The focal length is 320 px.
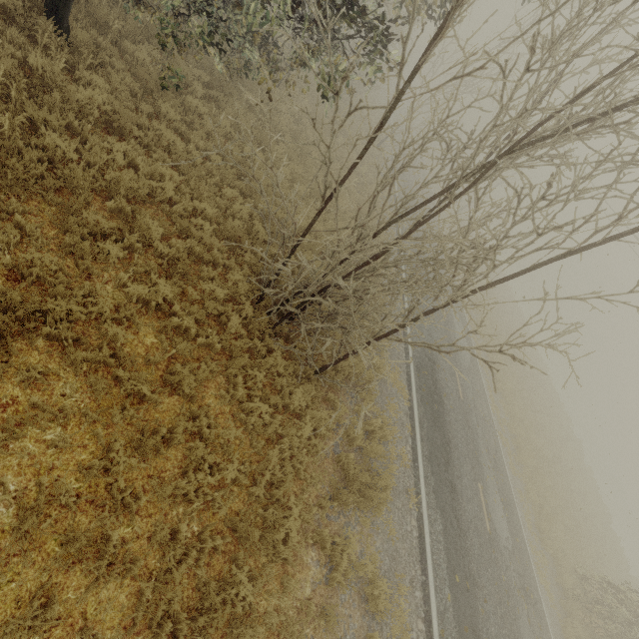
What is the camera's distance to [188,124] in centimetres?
945

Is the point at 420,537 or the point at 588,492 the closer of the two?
the point at 420,537

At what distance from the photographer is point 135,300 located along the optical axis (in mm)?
5738

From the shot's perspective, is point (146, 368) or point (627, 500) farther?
point (627, 500)

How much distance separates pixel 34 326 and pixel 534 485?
2103 centimetres

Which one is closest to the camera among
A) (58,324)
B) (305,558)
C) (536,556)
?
(58,324)

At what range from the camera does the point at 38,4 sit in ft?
22.1

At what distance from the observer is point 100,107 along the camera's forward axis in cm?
755

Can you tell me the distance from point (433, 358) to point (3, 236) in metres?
13.7

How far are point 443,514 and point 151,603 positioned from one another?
807 cm

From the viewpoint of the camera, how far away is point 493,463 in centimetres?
1351

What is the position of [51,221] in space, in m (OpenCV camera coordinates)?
(-4.60, -1.69, 5.48)

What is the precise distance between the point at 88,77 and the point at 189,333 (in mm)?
6347

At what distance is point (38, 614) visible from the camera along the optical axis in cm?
351

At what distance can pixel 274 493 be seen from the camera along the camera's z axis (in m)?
6.14

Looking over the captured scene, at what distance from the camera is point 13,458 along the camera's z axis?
404 centimetres

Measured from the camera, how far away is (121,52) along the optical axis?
8930mm

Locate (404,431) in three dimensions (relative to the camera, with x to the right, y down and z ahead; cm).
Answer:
(273, 359, 1022)

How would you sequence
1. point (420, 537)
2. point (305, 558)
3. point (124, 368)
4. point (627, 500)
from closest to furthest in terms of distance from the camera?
point (124, 368), point (305, 558), point (420, 537), point (627, 500)

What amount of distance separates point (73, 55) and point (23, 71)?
167 centimetres

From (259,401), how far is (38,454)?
3.51m

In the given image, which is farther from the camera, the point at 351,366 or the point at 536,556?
the point at 536,556
